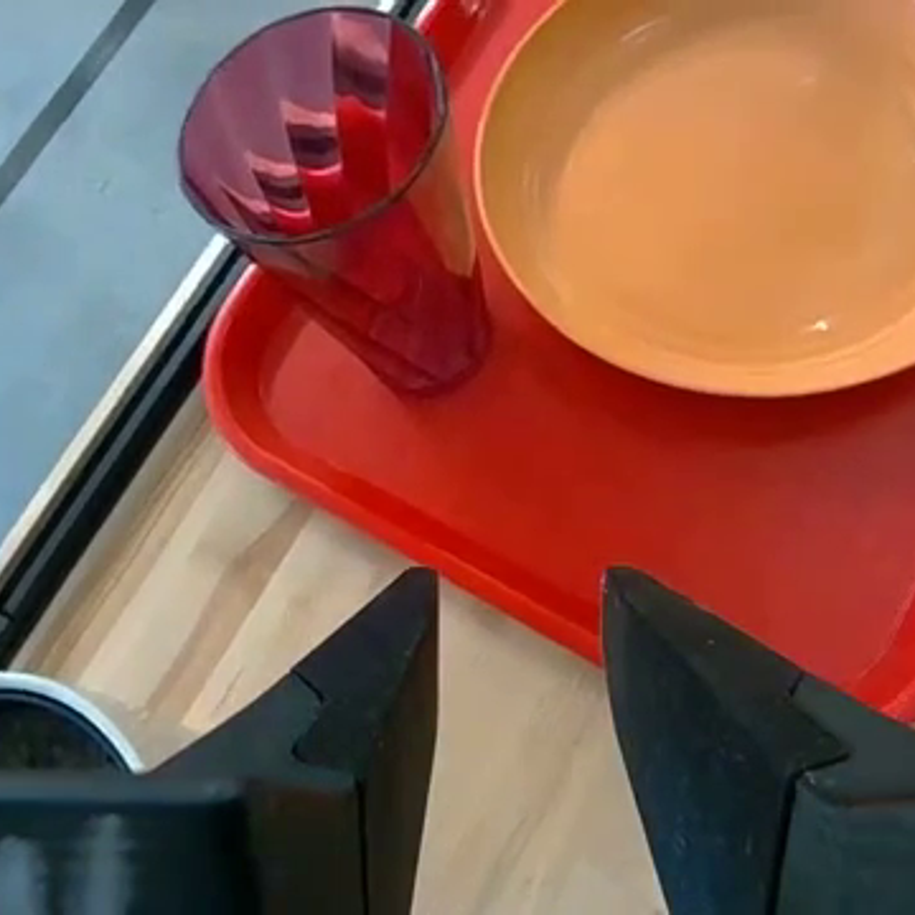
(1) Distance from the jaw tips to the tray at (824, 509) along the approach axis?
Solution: approx. 21.7 cm
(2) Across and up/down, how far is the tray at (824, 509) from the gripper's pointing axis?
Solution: right 14.2 cm, down 7.8 cm
